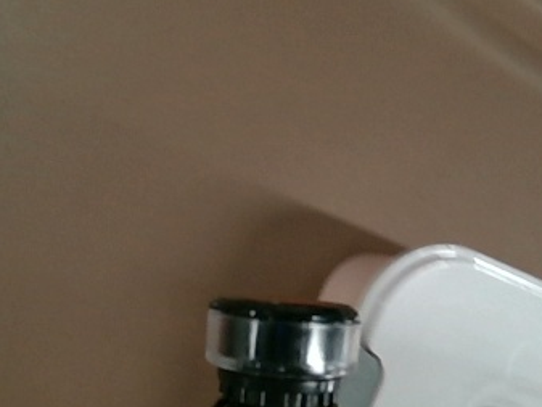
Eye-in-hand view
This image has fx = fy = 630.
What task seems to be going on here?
It isn't clear from this photo, as nothing is plainly being grasped or moved.

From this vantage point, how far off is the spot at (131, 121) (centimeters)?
49.1 centimeters

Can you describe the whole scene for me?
A plain brown surface fills most of the view. Near the bottom there is a dark cylindrical object with a shiny clear or silvery band, and beside it is a rounded container-like object with a pale top. The picture is dim and a little blurry.

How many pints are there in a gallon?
Eight pints

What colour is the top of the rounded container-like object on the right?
White

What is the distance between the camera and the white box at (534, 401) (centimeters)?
42.6 centimeters

